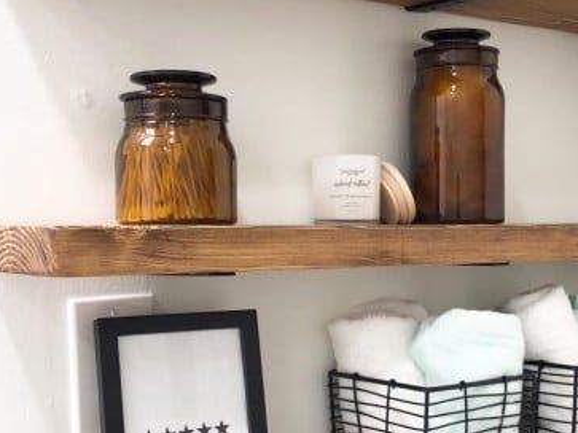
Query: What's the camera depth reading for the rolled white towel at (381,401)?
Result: around 1.32 metres
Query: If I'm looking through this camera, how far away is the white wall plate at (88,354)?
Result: around 1.23 metres
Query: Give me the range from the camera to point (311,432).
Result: around 1.36 metres
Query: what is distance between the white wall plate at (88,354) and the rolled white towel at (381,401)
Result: around 0.25 metres
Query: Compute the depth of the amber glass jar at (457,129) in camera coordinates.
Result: around 1.36 metres
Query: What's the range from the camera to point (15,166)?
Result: around 1.21 metres
